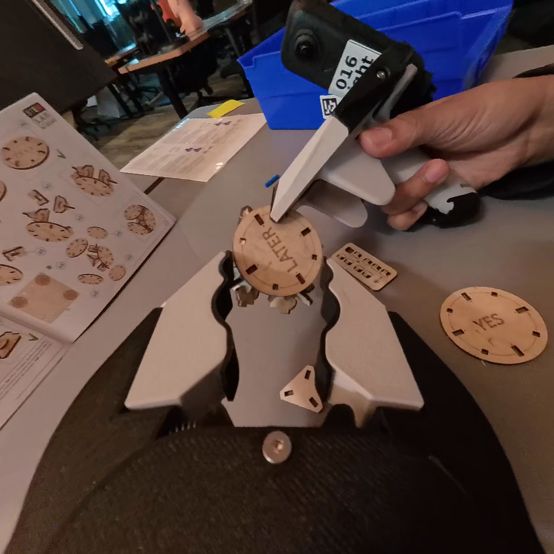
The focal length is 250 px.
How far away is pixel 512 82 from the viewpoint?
14.7 cm

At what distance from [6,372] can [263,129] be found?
1.538 feet

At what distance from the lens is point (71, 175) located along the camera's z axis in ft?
0.85

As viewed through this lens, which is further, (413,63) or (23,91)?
(23,91)

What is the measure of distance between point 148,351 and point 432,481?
7.6cm

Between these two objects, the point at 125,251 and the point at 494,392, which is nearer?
the point at 494,392

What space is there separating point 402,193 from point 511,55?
0.39m

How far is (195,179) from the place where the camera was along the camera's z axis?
406mm

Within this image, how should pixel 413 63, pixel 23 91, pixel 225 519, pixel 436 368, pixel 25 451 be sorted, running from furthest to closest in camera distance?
pixel 23 91 → pixel 25 451 → pixel 413 63 → pixel 436 368 → pixel 225 519

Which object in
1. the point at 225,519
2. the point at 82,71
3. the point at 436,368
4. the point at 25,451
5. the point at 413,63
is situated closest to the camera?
the point at 225,519

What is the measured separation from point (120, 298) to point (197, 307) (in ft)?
0.79

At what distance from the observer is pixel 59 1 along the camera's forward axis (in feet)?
14.83

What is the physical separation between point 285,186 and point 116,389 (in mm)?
118

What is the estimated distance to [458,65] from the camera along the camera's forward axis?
9.22 inches

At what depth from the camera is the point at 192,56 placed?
81.79 inches

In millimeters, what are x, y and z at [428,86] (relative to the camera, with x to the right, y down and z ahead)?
(121, -152, 196)

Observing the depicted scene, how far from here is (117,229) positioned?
287 millimetres

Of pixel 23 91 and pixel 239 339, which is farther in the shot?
pixel 23 91

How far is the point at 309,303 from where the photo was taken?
0.471 feet

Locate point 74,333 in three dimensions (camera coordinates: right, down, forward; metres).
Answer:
(-0.211, 0.058, 0.259)

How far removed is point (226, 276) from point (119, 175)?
0.875ft

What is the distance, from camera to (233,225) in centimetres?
30.0

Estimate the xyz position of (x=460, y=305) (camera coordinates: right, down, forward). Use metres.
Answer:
(0.124, 0.019, 0.164)
